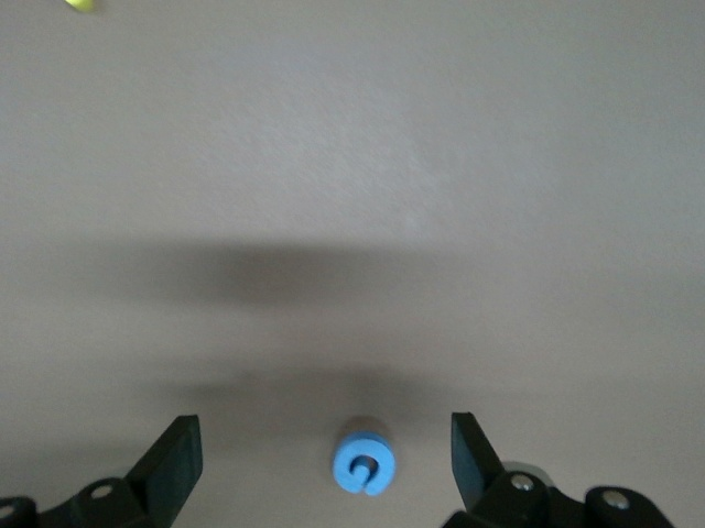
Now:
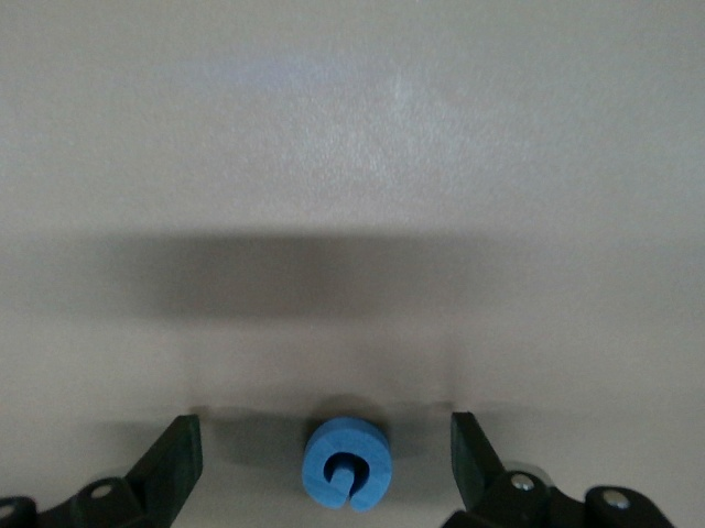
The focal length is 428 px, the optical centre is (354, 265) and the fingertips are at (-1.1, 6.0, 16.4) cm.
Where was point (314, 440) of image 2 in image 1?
[342, 447]
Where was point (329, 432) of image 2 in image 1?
[352, 441]
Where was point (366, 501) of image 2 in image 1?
[376, 488]
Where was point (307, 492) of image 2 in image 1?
[337, 480]
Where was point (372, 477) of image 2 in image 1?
[381, 472]
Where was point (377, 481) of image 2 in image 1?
[384, 475]
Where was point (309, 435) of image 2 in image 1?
[338, 442]
